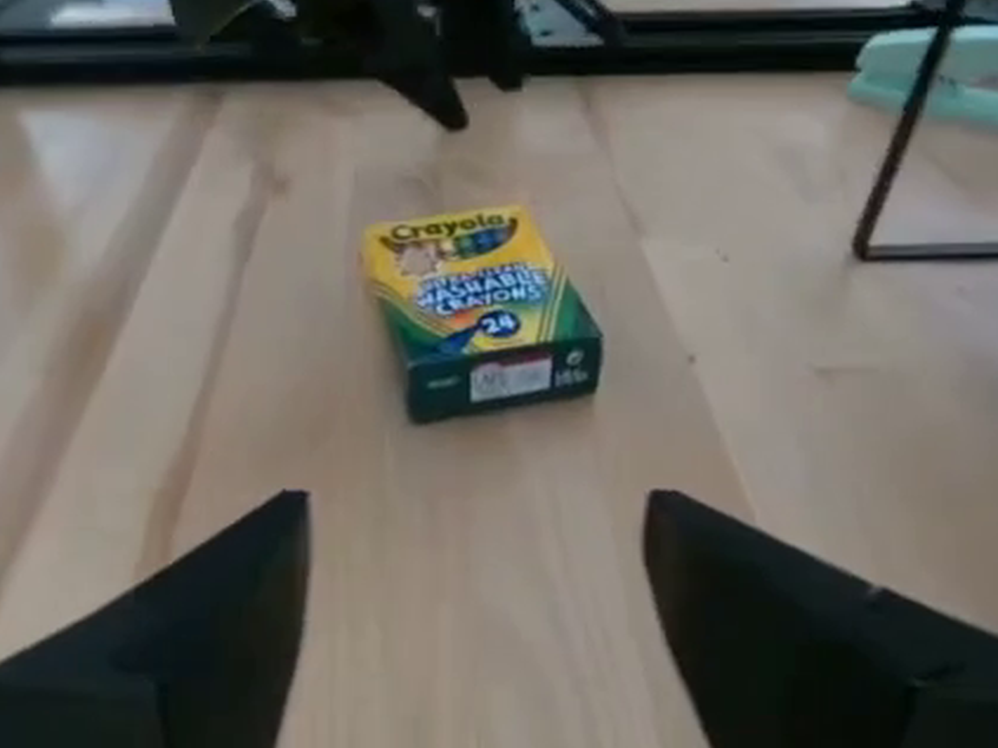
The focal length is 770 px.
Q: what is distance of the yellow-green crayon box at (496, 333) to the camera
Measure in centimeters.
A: Around 27.2 centimeters.
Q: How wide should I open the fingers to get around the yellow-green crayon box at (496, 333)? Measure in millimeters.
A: Around 72 millimeters.
